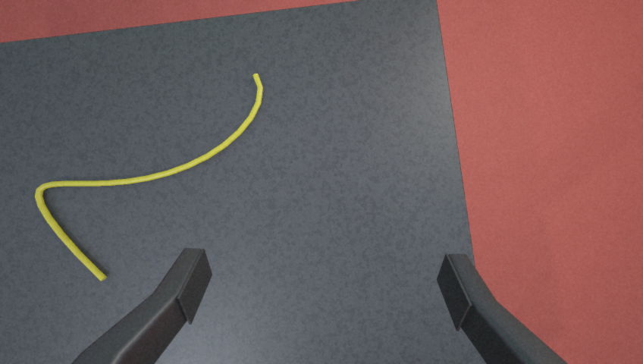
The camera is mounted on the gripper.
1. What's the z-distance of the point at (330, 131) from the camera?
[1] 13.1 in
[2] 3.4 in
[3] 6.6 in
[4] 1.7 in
[1] 13.1 in
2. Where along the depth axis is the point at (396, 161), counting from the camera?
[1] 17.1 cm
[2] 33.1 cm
[2] 33.1 cm
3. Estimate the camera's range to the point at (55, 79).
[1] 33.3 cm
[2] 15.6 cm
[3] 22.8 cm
[1] 33.3 cm
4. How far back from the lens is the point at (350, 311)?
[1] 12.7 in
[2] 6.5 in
[1] 12.7 in
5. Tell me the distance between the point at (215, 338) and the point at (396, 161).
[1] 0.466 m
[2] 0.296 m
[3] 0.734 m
[2] 0.296 m
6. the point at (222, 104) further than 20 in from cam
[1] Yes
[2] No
[2] No
